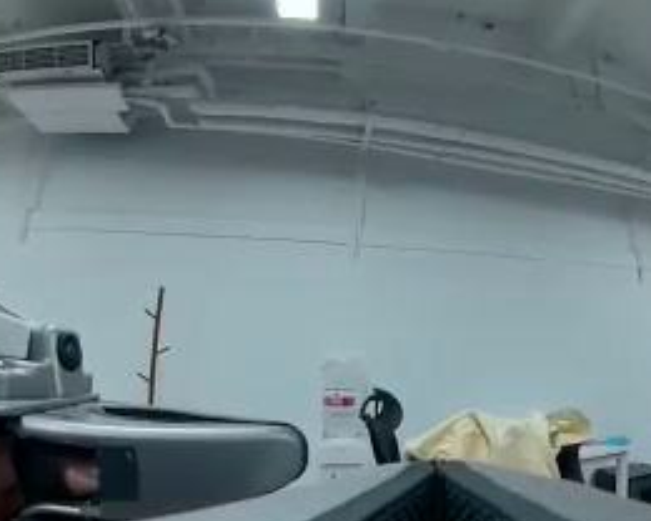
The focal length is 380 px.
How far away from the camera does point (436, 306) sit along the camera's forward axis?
2.446 m

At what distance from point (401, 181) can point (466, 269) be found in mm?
804

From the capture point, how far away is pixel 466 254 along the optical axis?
254.6 centimetres

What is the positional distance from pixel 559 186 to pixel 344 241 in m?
1.844

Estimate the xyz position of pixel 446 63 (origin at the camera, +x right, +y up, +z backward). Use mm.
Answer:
(798, 1430, -2455)

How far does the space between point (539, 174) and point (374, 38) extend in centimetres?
150.7

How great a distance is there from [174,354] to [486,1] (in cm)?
313.2

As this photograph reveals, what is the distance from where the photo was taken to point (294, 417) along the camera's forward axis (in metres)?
2.290

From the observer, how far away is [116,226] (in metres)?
2.709

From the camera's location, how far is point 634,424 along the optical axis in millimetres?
2074

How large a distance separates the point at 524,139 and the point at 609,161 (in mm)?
674

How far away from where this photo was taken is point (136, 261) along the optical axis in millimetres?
2624

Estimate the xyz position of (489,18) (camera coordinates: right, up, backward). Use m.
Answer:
(1.080, 1.792, -2.312)

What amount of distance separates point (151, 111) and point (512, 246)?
2798 mm

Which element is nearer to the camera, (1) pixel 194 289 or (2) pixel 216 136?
(1) pixel 194 289

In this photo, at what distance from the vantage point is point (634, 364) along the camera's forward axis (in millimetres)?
2205

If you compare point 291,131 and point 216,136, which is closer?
point 291,131

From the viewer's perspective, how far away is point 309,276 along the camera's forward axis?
8.344ft

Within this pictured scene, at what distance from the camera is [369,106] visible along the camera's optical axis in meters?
2.503

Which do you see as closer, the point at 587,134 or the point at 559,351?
the point at 559,351

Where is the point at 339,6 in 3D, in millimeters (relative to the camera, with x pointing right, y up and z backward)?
(5, 1685, -2315)
